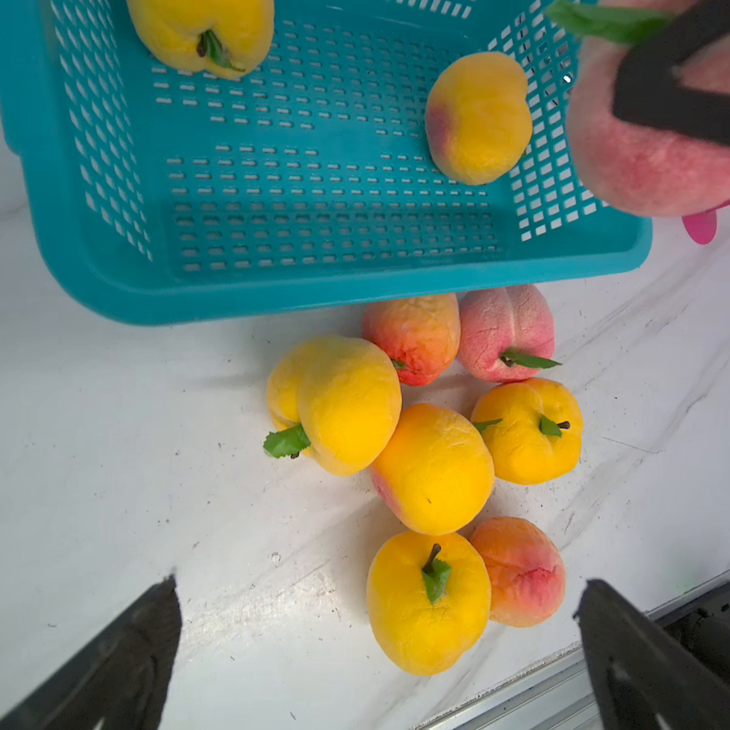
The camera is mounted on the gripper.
Work out how far the gripper fingertips are from the turquoise basket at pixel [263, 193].
(A) 0.250 m (B) 0.436 m
(A) 0.250 m
gap between jaw tips and the blushed peach at pixel [522, 558]?
(A) 0.218 m (B) 0.852 m (C) 0.431 m
(A) 0.218 m
